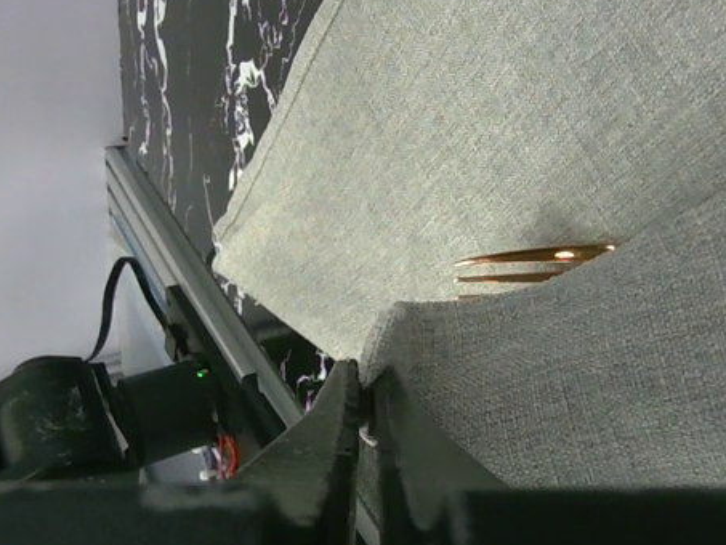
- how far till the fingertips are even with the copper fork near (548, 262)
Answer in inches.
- 1.3 inches more.
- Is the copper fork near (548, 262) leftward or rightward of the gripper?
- Easy: right.
